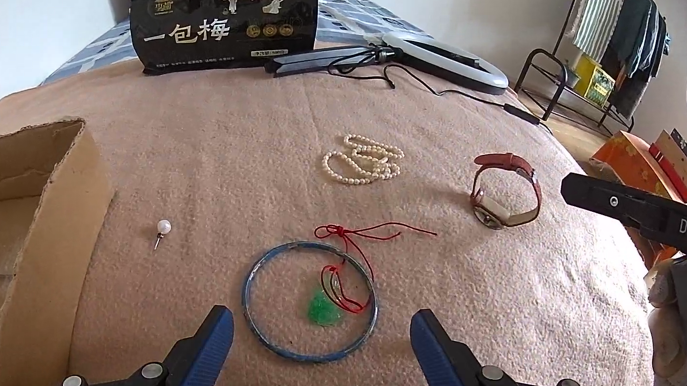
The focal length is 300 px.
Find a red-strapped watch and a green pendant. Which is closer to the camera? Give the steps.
Red-strapped watch: at (491, 214), depth ~ 20.9 cm
Green pendant: at (324, 314), depth ~ 14.9 cm
Depths: 14.9 < 20.9
Closer to the camera: green pendant
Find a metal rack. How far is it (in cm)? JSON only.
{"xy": [550, 107], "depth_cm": 122.4}
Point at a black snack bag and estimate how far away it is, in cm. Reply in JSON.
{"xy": [246, 9], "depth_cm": 27.4}
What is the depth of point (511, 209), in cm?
22.2
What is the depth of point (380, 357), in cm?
13.7
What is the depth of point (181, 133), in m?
0.231
